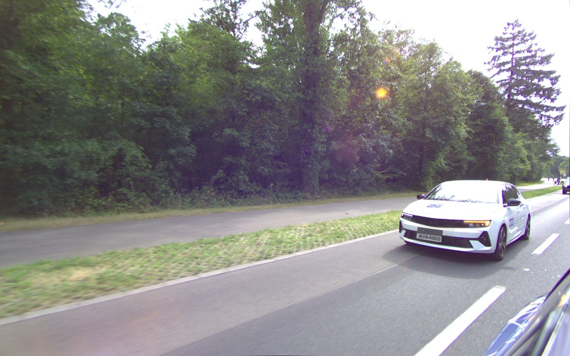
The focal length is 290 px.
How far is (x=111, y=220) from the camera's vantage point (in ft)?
27.2

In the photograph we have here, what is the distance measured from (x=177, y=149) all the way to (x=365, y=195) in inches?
450

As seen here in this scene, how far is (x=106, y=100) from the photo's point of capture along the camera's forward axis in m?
11.0

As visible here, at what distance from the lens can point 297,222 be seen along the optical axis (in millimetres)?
8901

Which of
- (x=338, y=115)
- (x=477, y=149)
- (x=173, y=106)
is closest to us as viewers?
(x=173, y=106)

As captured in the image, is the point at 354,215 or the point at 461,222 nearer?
the point at 461,222

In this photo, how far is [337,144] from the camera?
17.5m

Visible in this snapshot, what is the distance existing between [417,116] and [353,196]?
9.15 metres

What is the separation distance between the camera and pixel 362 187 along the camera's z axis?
23801 millimetres

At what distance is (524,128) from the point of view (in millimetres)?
47832

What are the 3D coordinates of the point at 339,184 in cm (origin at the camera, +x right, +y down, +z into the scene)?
(401, 62, 2042)

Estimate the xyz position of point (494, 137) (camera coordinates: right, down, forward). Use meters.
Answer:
(23.15, -3.88, 31.97)

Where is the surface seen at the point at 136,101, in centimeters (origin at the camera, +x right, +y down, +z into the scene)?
(-556, -269, 1135)

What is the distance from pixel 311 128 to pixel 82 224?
450 inches

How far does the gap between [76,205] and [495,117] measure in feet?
120

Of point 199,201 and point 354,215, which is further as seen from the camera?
point 199,201

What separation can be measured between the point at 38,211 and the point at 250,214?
6595 mm

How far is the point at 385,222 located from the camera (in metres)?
9.09

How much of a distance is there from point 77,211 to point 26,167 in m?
2.20

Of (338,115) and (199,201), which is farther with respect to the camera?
(338,115)

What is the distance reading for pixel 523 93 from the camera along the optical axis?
48181 millimetres

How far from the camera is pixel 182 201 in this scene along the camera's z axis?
11.6 m

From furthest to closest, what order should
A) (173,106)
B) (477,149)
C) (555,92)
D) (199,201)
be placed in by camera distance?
(555,92) → (477,149) → (173,106) → (199,201)
